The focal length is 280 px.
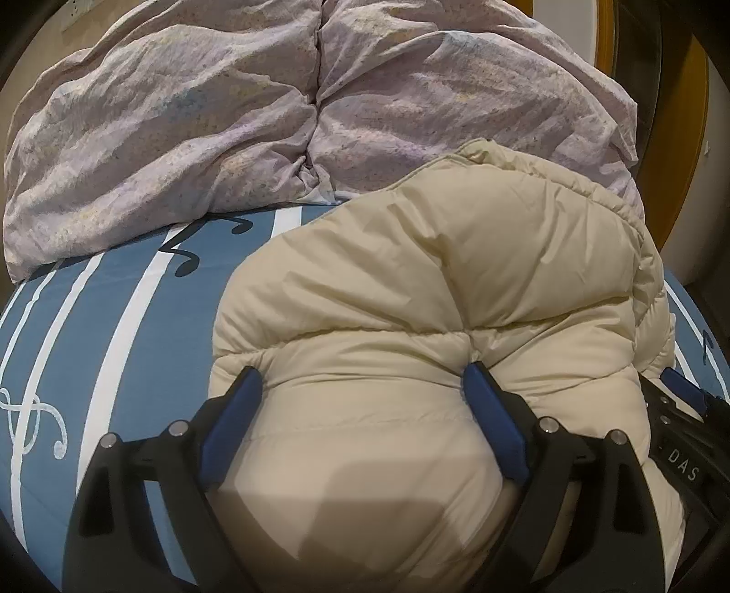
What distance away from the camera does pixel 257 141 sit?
0.24 metres

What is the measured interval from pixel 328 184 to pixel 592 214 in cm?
24.5

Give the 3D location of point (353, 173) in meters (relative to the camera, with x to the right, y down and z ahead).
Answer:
(-0.010, -0.128, 0.269)

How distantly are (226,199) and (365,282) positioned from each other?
22.7cm

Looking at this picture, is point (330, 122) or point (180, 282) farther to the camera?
point (330, 122)

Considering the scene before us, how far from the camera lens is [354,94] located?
23.8 centimetres

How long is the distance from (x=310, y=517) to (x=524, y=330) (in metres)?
0.10

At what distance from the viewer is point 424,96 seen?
21.8 cm

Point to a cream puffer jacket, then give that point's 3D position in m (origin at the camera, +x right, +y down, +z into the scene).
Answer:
(447, 292), at (0.031, -0.003, 0.103)

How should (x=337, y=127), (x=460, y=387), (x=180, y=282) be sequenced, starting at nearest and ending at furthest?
(x=460, y=387) → (x=180, y=282) → (x=337, y=127)

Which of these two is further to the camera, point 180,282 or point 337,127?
point 337,127

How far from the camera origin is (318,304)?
10.5 centimetres

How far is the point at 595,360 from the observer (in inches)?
3.34

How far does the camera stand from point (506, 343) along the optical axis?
0.343 feet

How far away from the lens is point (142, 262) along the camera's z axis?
0.22 m

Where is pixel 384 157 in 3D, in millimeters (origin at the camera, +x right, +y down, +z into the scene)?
(21, -140, 256)

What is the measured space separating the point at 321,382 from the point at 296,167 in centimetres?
24.6

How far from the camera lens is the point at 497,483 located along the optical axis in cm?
6.6
